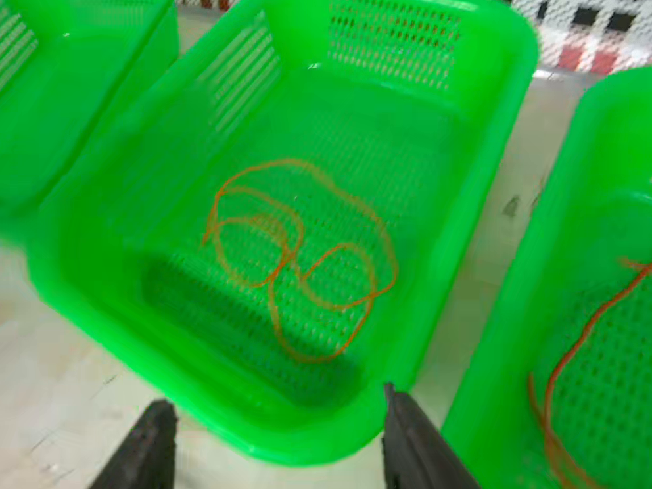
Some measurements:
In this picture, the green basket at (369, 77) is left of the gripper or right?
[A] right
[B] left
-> [A] right
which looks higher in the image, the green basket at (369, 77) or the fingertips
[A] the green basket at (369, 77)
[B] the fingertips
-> [A] the green basket at (369, 77)
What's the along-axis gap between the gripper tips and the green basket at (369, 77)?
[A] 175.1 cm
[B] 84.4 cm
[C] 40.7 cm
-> [C] 40.7 cm
